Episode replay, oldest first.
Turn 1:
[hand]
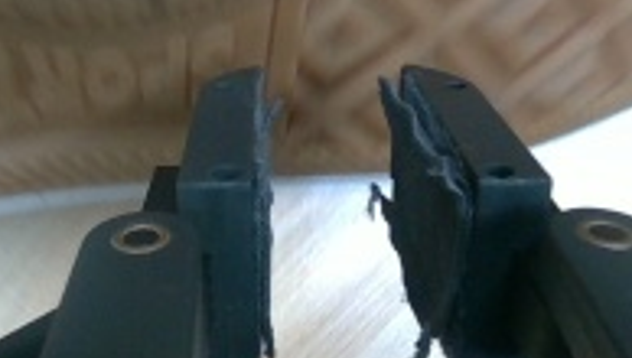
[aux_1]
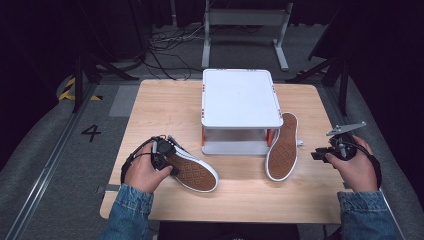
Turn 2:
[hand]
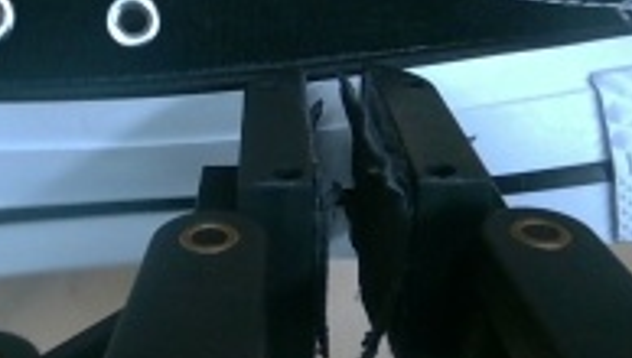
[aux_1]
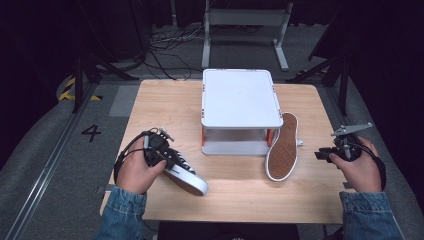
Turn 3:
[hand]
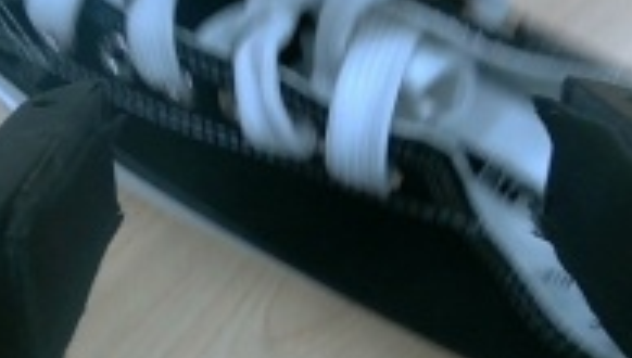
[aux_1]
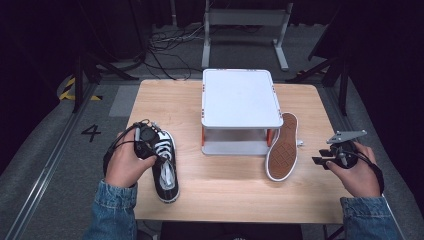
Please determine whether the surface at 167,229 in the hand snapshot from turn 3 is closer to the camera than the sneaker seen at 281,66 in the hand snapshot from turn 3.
nope

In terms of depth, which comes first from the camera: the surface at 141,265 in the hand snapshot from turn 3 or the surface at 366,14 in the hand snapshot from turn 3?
the surface at 366,14 in the hand snapshot from turn 3

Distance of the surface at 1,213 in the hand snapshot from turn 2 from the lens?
about 4.8 inches

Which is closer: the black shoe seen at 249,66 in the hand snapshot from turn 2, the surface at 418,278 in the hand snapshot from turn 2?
the surface at 418,278 in the hand snapshot from turn 2

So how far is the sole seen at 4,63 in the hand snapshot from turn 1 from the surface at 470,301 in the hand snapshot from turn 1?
about 3.5 inches

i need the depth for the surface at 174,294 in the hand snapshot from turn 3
about 7.9 inches

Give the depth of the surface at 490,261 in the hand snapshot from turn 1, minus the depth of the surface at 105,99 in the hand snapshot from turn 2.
-1.5 inches

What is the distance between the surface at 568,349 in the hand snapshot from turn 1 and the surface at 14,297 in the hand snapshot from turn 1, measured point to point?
about 4.4 inches

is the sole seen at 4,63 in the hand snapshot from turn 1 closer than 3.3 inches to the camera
nope

